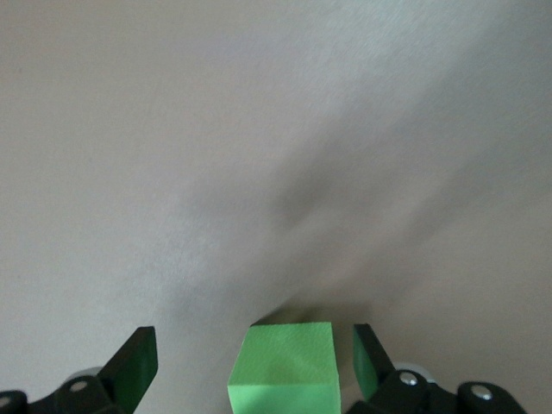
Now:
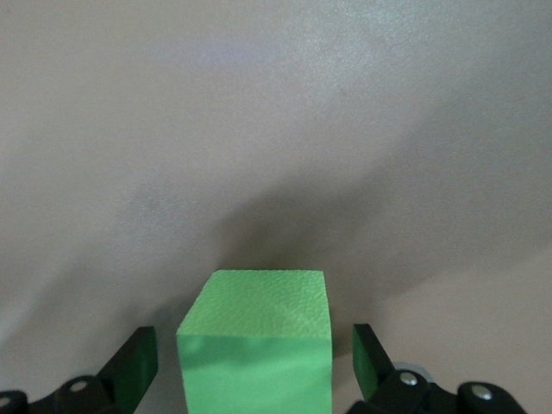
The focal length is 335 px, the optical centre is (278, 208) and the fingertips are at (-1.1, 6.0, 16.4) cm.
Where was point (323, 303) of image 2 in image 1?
[329, 353]
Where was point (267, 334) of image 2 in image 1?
[288, 383]
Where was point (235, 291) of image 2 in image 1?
[265, 345]
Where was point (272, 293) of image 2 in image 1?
[292, 346]
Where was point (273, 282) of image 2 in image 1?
[293, 336]
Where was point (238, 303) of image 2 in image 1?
[268, 356]
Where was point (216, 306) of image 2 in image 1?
[252, 360]
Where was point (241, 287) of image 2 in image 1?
[269, 342]
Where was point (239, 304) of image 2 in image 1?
[268, 358]
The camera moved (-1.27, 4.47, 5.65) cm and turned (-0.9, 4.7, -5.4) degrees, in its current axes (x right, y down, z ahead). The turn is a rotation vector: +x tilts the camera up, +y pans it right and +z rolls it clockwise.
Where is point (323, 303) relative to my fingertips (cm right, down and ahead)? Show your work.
Same point in image 1: (329, 353)
Lens distortion: small
Without the rotation = (329, 353) rotated by (0.9, -4.7, 5.4) degrees = (288, 349)
Shift in y = 349 - 303 = 46 px
Pixels from centre = 349 - 208 = 141 px
Depth = (focal length * move down - pixels from centre * move ahead) / shift = (335 * 4.47 - 141 * 5.65) / 46 = (1497.45 - 796.65) / 46 = 700.8 / 46 = 15.2 cm
Right of the camera = (x - centre x) * depth / focal length = (323 - 278) * 15.2 / 335 = 2.0 cm
Down from the camera = (y - centre y) * depth / focal length = (303 - 208) * 15.2 / 335 = 4.3 cm
Offset = (right, down, depth) - fingertips = (2.0, 4.3, 15.2) - (-1.1, 6.0, 16.4) = (3.1, -1.7, -1.2) cm
Is that point where the fingertips would close? maybe
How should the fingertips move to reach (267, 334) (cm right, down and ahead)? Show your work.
Same point in image 1: (288, 383)
Lens distortion: small
Without the rotation = (288, 383) rotated by (0.9, -4.7, 5.4) degrees = (244, 376)
Shift in y = 376 - 334 = 42 px
Pixels from centre = 376 - 208 = 168 px
Depth = (focal length * move down - pixels from centre * move ahead) / shift = (335 * 4.47 - 168 * 5.65) / 42 = (1497.45 - 949.2) / 42 = 548.25 / 42 = 13.1 cm
Right of the camera = (x - centre x) * depth / focal length = (267 - 278) * 13.1 / 335 = -0.4 cm
Down from the camera = (y - centre y) * depth / focal length = (334 - 208) * 13.1 / 335 = 4.9 cm
Offset = (right, down, depth) - fingertips = (-0.4, 4.9, 13.1) - (-1.1, 6.0, 16.4) = (0.7, -1.1, -3.3) cm
Is that point where the fingertips would close? maybe
